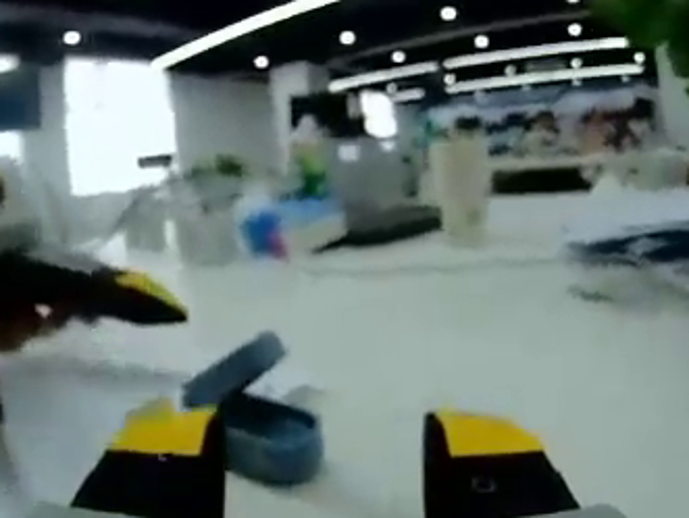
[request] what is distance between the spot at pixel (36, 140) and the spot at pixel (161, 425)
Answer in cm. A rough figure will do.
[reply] 486cm.
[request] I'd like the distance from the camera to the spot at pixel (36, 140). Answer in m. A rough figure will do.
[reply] 3.63m.
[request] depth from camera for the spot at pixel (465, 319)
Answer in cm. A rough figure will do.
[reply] 30cm.
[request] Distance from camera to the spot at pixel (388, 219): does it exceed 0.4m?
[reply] Yep.
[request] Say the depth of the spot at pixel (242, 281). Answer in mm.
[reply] 487mm.
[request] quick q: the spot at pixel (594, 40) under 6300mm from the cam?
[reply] Yep.
